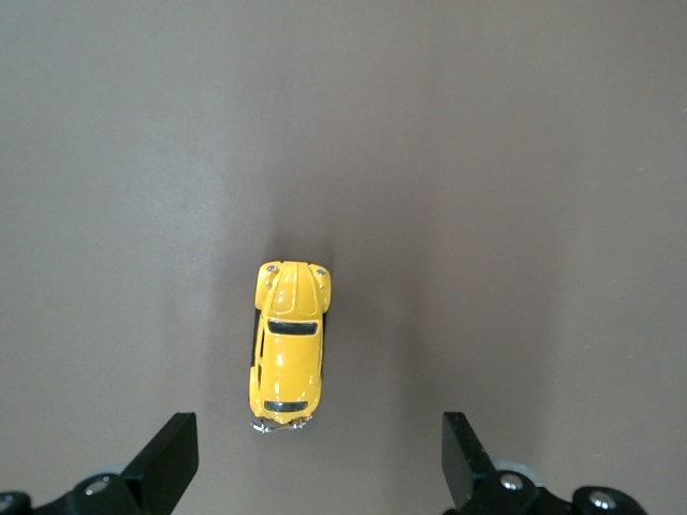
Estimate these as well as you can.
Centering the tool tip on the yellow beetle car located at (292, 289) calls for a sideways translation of 2 cm to the left.
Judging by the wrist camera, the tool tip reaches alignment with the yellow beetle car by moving up.
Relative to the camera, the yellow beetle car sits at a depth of 25 cm.
